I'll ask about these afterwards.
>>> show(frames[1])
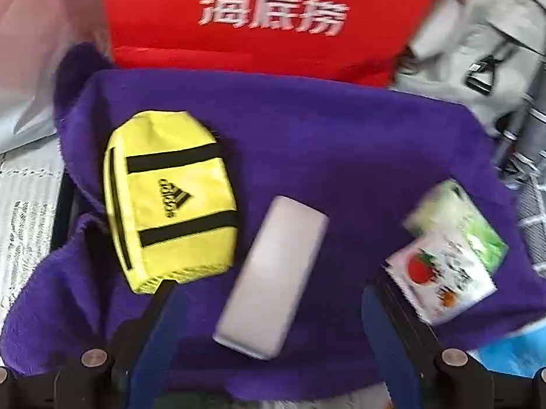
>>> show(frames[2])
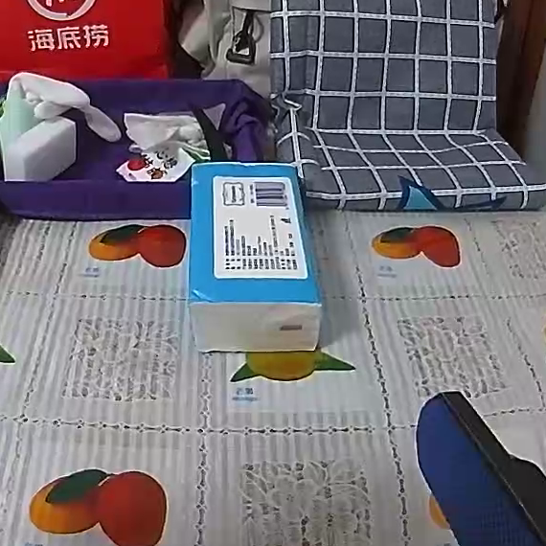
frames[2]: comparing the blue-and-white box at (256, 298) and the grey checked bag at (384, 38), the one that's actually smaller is the blue-and-white box.
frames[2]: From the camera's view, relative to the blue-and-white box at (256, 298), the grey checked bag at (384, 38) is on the right.
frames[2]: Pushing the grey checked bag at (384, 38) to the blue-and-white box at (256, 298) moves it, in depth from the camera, closer
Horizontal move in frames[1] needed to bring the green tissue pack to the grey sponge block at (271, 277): left.
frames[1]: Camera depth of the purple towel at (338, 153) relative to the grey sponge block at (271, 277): farther.
